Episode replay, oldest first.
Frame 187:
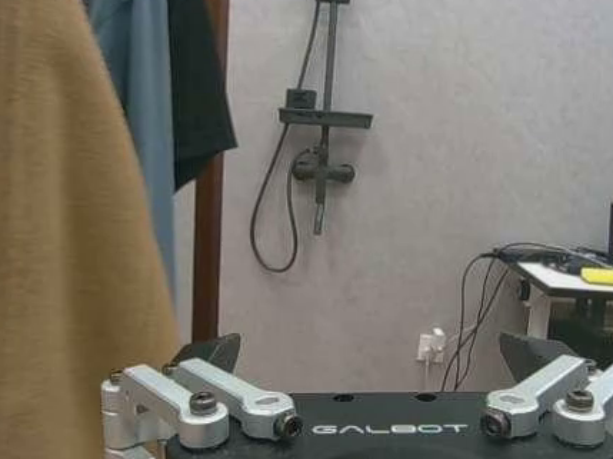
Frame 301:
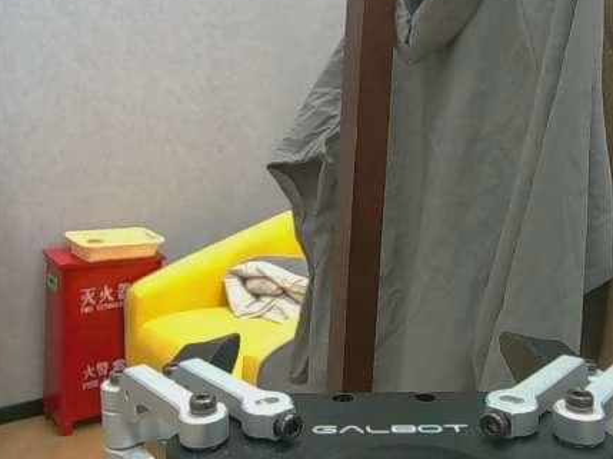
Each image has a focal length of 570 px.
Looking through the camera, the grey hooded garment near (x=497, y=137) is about 45.1 cm away.
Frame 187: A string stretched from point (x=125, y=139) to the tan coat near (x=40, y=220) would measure 8.0 cm.
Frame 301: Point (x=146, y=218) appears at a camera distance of 219.3 cm.
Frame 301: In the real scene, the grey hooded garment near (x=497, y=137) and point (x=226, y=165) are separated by 201.0 cm, point to point.
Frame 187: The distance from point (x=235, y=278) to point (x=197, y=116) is 138.5 cm.
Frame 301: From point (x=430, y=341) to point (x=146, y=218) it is 184.7 cm.
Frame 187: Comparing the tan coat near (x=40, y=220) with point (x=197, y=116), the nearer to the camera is the tan coat near (x=40, y=220).
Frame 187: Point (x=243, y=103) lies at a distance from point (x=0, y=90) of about 150.4 cm.
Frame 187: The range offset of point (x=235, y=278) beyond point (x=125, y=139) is 149.5 cm.
